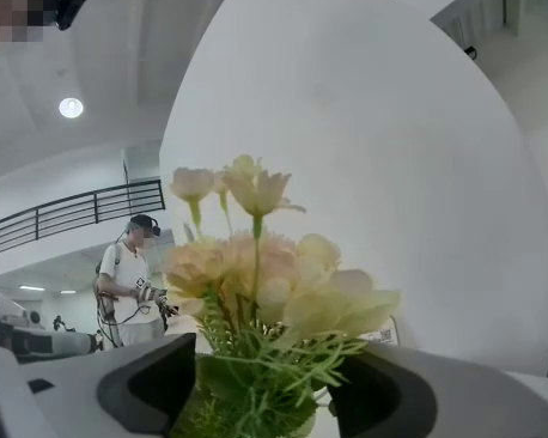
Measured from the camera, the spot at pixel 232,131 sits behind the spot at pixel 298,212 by 21.3 cm.
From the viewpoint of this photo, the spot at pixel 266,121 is 51.9 cm away.
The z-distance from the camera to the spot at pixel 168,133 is 201.6 cm.
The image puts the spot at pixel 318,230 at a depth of 42.9 cm.
